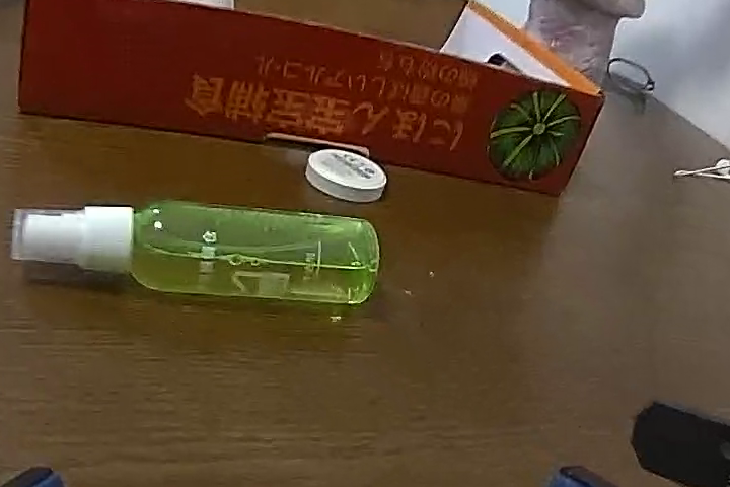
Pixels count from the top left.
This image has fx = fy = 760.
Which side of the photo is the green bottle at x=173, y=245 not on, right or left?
right
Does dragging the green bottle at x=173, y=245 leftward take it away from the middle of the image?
yes
